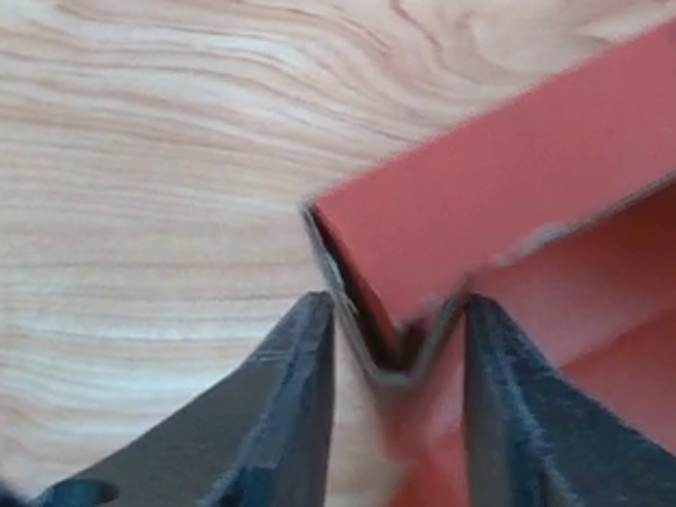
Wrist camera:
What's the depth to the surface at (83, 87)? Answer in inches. About 8.4 in.
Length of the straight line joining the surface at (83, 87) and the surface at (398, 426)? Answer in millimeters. They're about 103 mm apart.
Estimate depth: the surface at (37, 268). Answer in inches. About 8.0 in from the camera.
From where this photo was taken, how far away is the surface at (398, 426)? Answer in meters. I'd say 0.188 m.
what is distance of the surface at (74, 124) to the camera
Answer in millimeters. Depth: 212 mm.
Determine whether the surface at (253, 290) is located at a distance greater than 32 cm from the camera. No.
